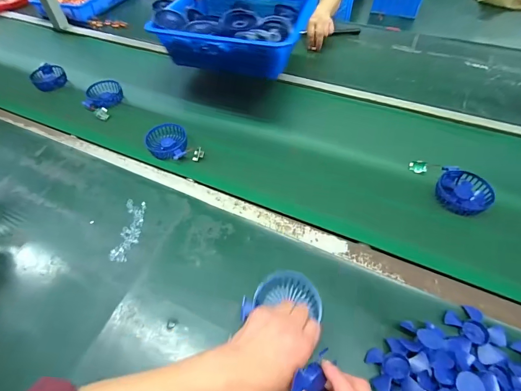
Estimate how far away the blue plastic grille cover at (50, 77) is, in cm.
85.3
